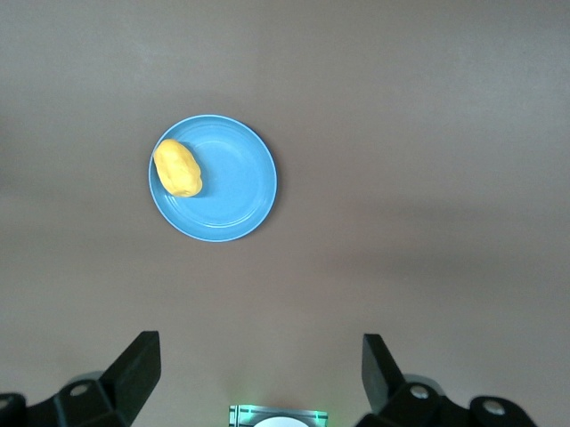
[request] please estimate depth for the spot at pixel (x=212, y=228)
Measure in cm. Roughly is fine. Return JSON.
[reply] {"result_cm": 57}
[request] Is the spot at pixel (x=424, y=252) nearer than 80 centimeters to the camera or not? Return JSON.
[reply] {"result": true}
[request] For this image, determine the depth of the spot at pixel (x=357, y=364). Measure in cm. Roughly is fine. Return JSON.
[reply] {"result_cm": 65}
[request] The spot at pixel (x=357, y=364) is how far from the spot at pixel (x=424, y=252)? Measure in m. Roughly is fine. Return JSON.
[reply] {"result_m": 0.25}
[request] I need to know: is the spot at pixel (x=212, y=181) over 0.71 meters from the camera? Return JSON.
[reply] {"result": false}
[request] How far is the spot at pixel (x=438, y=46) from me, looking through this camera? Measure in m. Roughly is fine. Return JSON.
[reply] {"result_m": 0.49}
